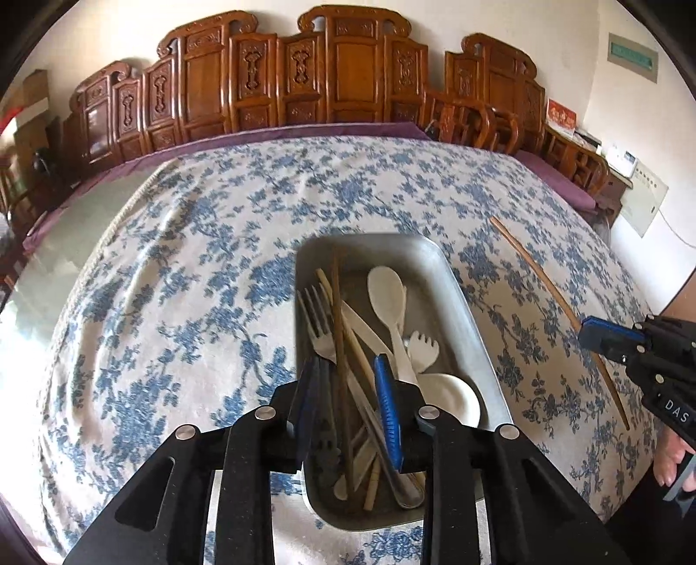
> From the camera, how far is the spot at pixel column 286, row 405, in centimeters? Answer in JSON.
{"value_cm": 8.8}
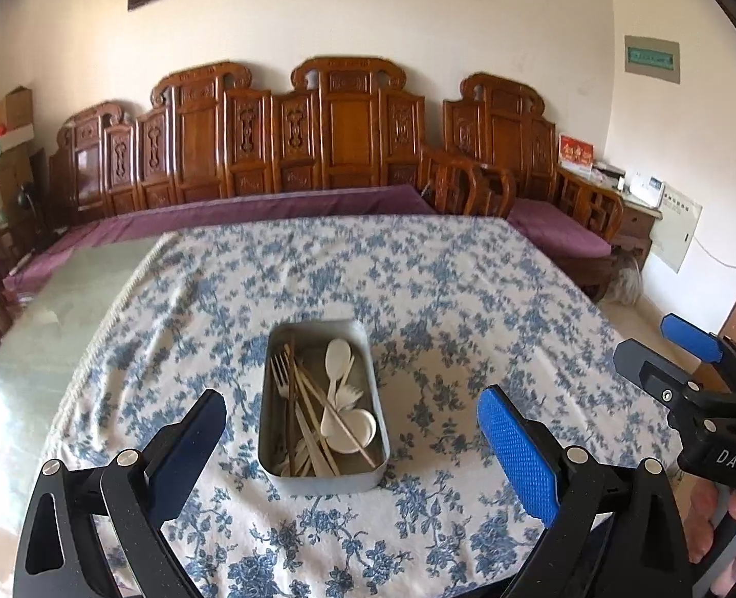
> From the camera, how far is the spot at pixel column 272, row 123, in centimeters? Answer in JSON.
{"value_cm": 121.2}
